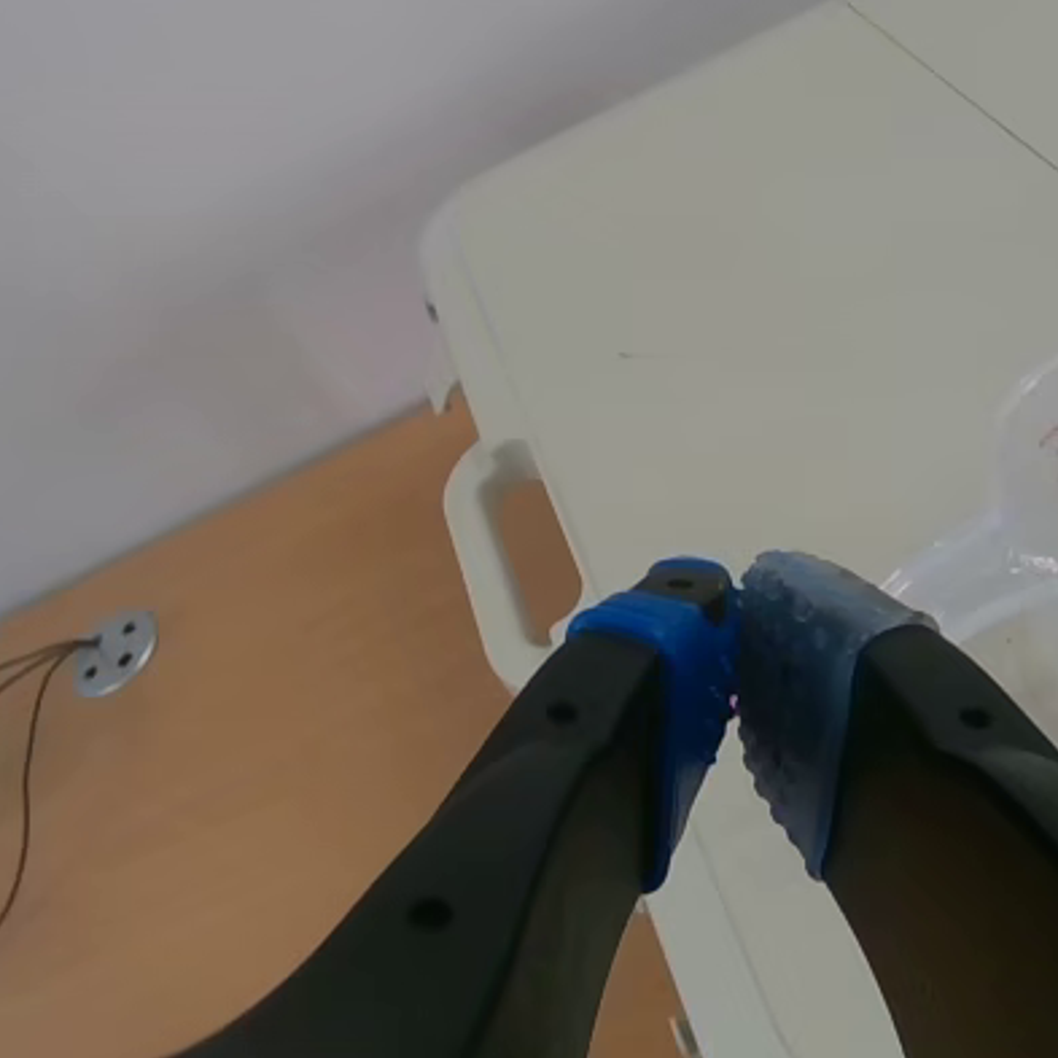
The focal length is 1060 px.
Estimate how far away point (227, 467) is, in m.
0.83
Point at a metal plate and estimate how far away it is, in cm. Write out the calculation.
Position in the image: (127, 639)
Edges: (79, 689), (151, 616)
Size in the image = sqrt((151 - 79)^2 + (689 - 616)^2) = 103 px
True size: about 7.1 cm
Distance from the camera = focal length * true size / size in the image = 1060 * 7.1 / 103 = 73.1 cm
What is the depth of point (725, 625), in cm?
9.7
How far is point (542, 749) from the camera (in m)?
0.07
